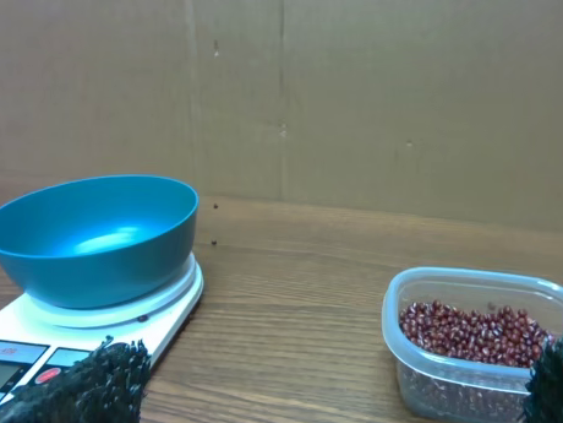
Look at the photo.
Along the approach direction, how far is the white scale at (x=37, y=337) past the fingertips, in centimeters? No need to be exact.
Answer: approximately 17 centimeters
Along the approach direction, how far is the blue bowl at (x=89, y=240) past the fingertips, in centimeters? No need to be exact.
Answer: approximately 29 centimeters
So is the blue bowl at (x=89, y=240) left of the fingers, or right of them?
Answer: left
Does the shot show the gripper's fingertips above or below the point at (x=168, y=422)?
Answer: above
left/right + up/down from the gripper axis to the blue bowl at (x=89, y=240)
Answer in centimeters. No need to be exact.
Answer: 26 centimeters left; 12 centimeters down
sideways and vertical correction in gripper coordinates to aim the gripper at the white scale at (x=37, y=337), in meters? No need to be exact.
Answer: 0.25 meters left; 0.15 meters down
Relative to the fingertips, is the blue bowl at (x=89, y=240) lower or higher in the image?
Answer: higher
